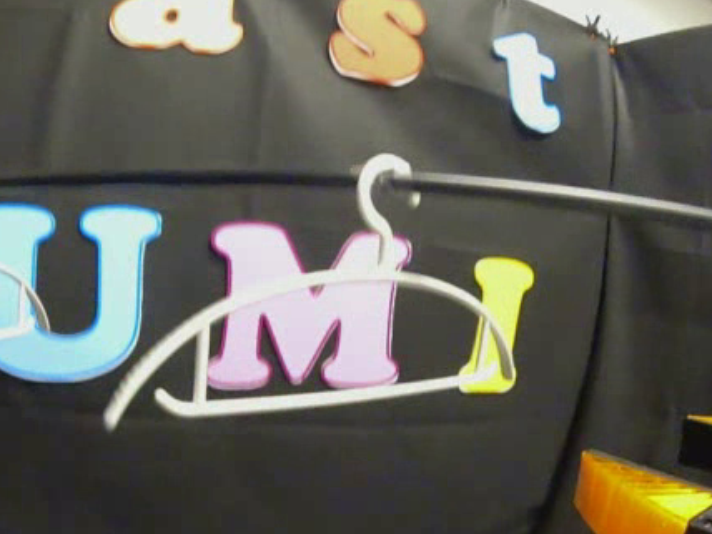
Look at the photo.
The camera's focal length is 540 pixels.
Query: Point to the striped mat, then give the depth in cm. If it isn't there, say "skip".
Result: skip
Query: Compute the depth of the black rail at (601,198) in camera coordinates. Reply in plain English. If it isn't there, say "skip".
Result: 35.7 cm, roughly.
